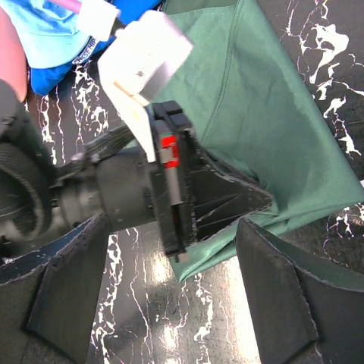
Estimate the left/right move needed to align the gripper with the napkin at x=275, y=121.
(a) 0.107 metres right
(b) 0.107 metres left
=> (a)
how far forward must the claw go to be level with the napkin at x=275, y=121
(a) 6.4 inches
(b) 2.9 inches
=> (a)
